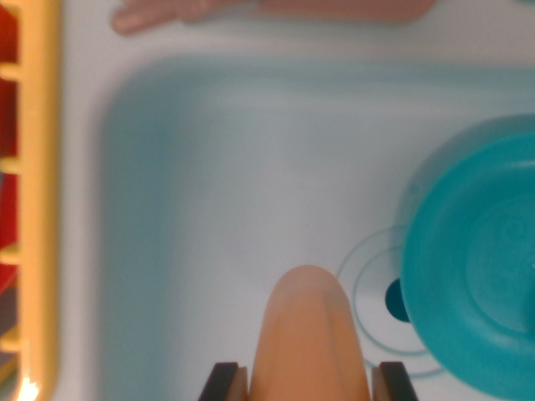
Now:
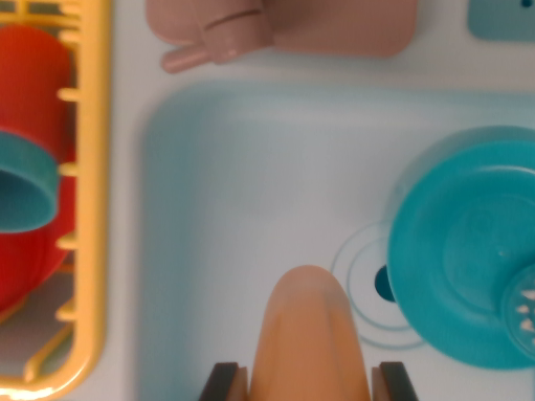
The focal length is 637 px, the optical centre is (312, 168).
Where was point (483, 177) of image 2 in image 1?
[514, 175]
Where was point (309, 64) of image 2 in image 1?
[308, 33]
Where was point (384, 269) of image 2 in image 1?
[397, 283]
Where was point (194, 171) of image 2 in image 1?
[171, 167]
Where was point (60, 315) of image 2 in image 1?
[2, 345]
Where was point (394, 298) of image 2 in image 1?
[408, 318]
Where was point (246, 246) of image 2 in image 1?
[234, 256]
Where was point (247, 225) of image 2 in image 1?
[235, 231]
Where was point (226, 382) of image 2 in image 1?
on the gripper
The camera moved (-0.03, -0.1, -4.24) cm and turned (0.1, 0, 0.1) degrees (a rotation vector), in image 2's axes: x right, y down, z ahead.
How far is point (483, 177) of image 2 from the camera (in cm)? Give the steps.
In image 1: (514, 175)
Lens distortion: small
Without the rotation = (514, 175) rotated by (-0.1, 0, -0.1) degrees = (514, 176)
Parallax in x = 514 - 483 = 31 px
Pixels from centre = 514 - 312 = 202 px
Depth = (focal length * move right - pixels from centre * move ahead) / parallax = (637 * (-0.03) - 202 * (-4.24)) / 31 = (-19.11 - (-856.48)) / 31 = 837.37 / 31 = 27.0 cm
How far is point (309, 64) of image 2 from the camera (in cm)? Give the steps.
In image 1: (308, 33)
Lens distortion: small
Without the rotation = (308, 33) rotated by (-0.1, 0, -0.1) degrees = (308, 34)
Parallax in y = 34 - 64 = -30 px
Pixels from centre = 34 - 168 = -134 px
Depth = (focal length * move down - pixels from centre * move ahead) / parallax = (637 * (-0.1) - (-134) * (-4.24)) / (-30) = (-63.7 - 568.16) / (-30) = -631.86 / (-30) = 21.1 cm
